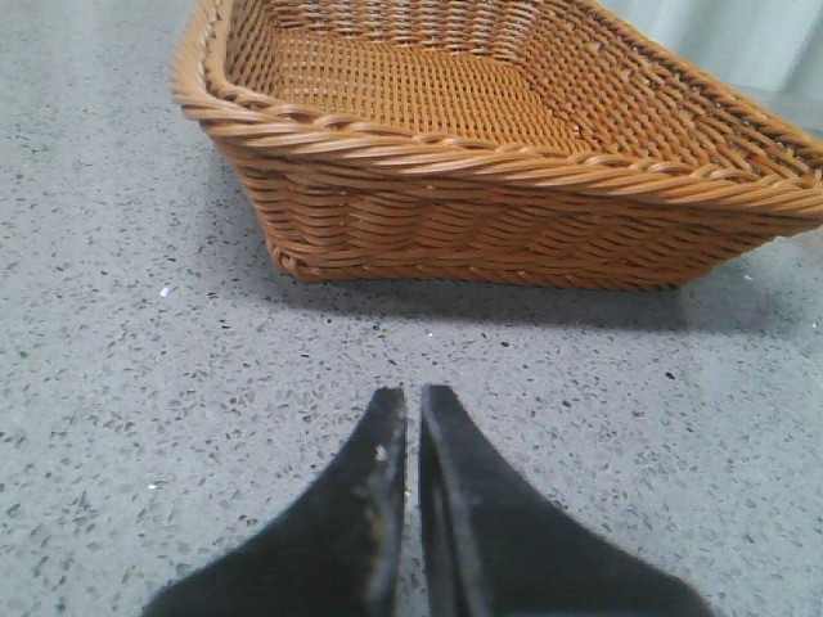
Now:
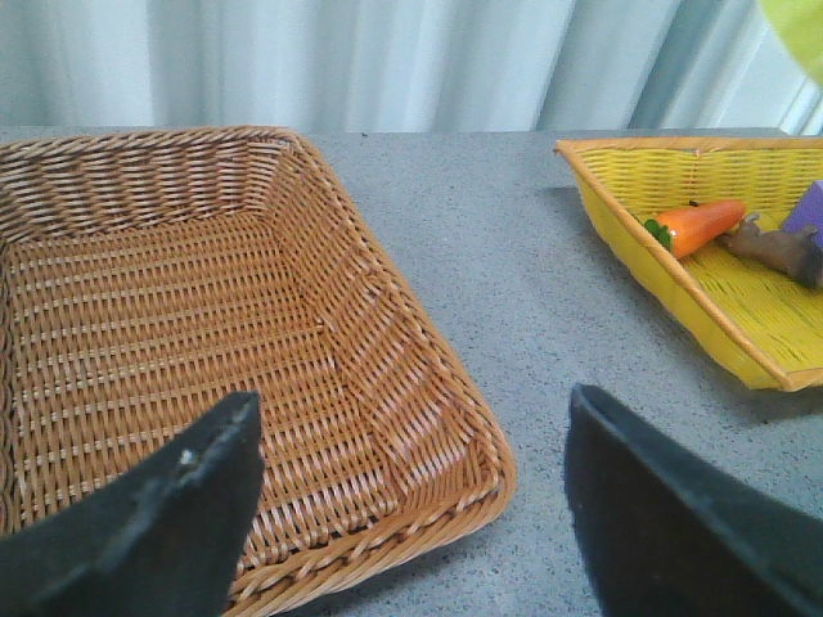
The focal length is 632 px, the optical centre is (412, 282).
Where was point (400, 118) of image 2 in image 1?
hidden
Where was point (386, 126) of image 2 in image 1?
hidden
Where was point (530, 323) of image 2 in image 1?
hidden
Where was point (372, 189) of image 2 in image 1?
hidden
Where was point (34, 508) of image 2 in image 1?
hidden
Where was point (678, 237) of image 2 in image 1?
out of view
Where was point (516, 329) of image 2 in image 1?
hidden
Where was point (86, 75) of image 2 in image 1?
out of view
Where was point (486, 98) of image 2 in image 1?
[730, 55]
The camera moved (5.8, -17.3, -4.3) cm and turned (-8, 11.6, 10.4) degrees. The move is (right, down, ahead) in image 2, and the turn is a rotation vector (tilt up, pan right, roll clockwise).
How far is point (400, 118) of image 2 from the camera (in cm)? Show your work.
In image 1: hidden, so can't triangulate
Depth by eye ≈ 70.2 cm
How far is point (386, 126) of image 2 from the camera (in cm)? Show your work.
In image 1: hidden, so can't triangulate
Depth by eye ≈ 70.4 cm
